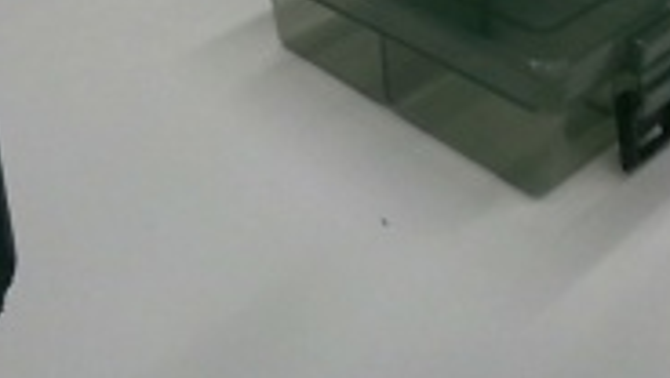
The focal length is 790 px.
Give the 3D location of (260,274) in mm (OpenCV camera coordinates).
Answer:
(-20, 23, 211)

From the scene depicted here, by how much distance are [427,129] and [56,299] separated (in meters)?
0.120

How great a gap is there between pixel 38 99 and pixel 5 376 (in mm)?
124

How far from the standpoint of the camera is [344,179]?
237 millimetres

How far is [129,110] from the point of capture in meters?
0.275

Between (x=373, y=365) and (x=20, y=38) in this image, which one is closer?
(x=373, y=365)

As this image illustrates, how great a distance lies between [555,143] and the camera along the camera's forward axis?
0.687 ft

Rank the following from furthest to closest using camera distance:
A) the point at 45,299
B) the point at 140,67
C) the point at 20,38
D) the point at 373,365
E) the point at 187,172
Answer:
the point at 20,38 → the point at 140,67 → the point at 187,172 → the point at 45,299 → the point at 373,365

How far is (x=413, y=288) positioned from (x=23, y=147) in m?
0.145

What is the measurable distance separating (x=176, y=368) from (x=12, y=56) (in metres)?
0.179

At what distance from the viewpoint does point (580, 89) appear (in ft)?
0.655

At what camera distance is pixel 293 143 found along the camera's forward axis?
252mm

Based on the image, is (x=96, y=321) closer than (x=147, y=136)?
Yes

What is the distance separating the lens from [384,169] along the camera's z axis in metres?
0.239

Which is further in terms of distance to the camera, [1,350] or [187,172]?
[187,172]

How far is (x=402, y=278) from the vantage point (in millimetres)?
206

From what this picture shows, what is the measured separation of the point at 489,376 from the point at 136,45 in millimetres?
198

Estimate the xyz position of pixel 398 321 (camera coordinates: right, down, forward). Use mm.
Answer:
(15, 32, 195)

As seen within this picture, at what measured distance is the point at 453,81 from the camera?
0.224 m

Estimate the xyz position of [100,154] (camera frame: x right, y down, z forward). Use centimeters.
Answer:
(-7.7, -1.1, 25.7)

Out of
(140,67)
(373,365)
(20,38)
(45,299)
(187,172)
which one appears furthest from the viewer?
(20,38)

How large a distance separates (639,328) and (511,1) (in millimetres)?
108

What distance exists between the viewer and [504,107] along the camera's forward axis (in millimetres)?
212
